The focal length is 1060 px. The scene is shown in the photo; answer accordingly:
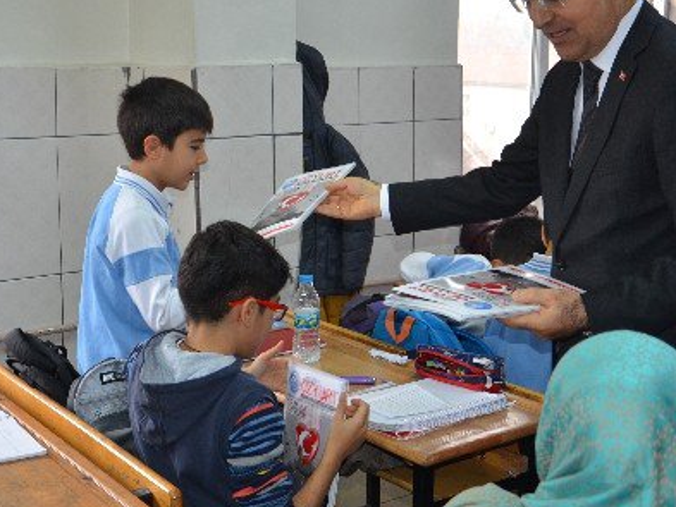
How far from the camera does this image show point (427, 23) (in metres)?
5.05

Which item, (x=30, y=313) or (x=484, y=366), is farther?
(x=30, y=313)

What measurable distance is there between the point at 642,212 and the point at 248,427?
2.93ft

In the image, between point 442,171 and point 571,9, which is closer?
point 571,9

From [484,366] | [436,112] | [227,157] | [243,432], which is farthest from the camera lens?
[436,112]

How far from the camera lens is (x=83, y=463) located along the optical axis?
2.20 metres

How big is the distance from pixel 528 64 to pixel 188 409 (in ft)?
13.7

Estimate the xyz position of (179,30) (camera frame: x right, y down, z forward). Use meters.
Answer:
(-0.60, -0.84, 3.96)

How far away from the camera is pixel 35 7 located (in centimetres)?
401

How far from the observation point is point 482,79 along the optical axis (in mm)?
5672

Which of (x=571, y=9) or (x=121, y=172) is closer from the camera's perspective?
(x=571, y=9)

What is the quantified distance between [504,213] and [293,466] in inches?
35.4

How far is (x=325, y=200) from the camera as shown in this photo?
286cm

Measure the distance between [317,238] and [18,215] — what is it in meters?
1.16

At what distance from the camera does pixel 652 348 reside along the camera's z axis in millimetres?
1258

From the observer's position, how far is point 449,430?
250 cm

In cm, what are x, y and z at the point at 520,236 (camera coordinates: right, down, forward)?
(60, -6, 350)

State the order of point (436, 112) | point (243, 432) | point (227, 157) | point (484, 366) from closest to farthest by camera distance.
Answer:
point (243, 432) → point (484, 366) → point (227, 157) → point (436, 112)

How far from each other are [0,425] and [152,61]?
2.06 metres

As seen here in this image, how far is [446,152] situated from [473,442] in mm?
2941

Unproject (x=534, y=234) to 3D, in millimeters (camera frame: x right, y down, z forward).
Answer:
(650, -63, 3497)

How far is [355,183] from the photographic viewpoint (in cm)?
283

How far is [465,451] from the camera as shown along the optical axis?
2394 mm
